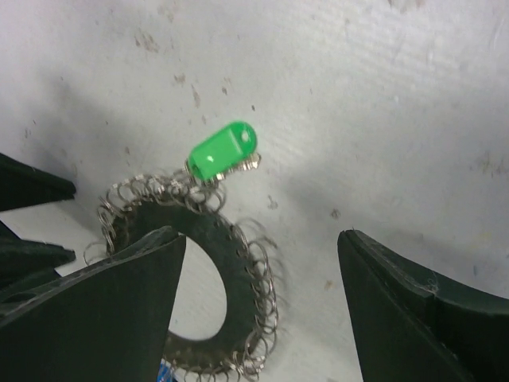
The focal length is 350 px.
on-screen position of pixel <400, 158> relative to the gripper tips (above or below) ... above
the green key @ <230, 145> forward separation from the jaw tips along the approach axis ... 7 centimetres
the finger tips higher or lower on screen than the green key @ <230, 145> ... lower
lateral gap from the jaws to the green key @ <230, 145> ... 2 centimetres left
